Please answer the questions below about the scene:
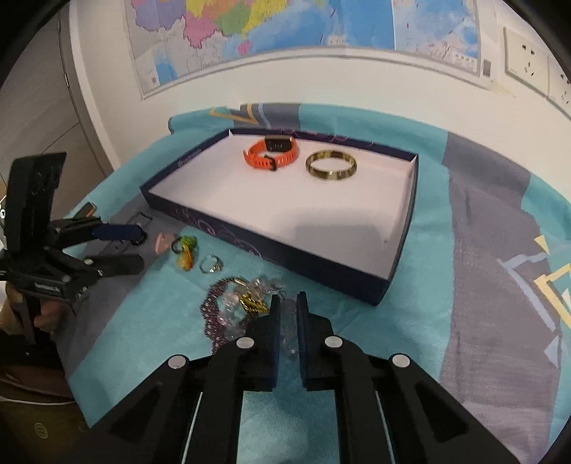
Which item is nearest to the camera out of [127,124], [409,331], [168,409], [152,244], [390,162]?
[168,409]

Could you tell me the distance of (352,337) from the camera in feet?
0.41

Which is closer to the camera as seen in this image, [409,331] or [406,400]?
[406,400]

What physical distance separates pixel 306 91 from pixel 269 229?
295 millimetres

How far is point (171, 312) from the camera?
0.498ft

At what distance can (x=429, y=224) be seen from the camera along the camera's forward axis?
0.17m

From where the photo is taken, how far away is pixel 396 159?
0.23 meters

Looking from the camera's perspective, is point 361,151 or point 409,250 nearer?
point 409,250

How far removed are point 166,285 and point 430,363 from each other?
0.695 ft

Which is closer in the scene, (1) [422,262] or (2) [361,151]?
(1) [422,262]

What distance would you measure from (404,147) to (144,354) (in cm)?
41.0

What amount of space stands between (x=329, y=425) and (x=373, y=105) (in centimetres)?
39.7

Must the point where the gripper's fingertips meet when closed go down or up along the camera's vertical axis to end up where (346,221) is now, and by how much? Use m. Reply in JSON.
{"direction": "up", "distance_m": 0.060}

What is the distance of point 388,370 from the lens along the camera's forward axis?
62mm

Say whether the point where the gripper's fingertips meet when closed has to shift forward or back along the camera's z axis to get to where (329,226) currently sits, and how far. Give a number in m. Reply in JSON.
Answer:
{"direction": "forward", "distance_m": 0.059}

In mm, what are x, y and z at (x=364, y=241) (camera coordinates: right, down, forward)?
(65, -5, 173)

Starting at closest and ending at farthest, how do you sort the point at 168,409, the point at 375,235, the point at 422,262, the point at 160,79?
the point at 168,409
the point at 422,262
the point at 375,235
the point at 160,79

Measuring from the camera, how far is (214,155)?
0.32m

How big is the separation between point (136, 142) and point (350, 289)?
3.584 feet

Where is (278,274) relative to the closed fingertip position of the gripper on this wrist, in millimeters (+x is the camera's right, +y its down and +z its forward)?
(-7, -16, 35)

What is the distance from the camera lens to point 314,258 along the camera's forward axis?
13.3 cm

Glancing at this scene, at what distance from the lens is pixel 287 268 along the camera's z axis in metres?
0.16

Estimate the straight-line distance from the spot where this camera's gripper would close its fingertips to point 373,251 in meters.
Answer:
0.08

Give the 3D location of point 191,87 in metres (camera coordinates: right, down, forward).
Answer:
(-0.247, -0.414, 0.417)

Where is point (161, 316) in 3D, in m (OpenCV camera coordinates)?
(-0.101, 0.056, 0.150)

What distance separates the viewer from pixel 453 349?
0.10 metres

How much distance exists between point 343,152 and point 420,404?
0.898ft
